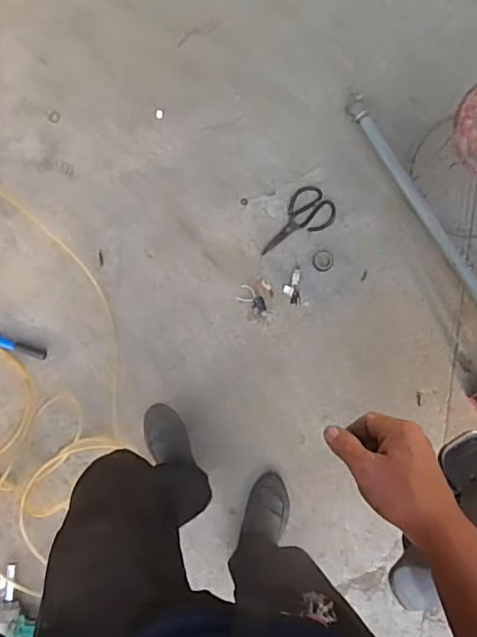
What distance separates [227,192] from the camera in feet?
4.55

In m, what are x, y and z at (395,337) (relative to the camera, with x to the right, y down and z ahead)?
(0.387, 0.048, 1.339)

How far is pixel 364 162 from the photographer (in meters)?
1.38

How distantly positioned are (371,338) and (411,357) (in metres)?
0.11

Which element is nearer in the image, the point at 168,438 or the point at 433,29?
the point at 168,438

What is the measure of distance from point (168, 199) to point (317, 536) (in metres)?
0.88

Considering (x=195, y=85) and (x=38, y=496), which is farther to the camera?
(x=195, y=85)

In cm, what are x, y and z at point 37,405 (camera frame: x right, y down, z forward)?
(-47.6, 20.9, 132.9)

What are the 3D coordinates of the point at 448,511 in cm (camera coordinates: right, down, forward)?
(16.5, 15.2, 42.3)

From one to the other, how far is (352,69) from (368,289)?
0.56 m

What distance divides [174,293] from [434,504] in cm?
99.3

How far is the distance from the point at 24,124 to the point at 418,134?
985 millimetres

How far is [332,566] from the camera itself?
4.166 ft

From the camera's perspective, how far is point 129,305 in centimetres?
134.5

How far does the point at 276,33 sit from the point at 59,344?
933 millimetres

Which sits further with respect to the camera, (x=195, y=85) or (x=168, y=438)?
(x=195, y=85)

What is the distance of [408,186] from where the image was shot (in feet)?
4.45

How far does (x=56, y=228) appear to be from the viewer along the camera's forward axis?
137.3cm

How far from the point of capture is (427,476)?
44.7 centimetres

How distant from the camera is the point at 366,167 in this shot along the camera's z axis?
1.37 meters

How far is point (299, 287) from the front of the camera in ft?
4.42
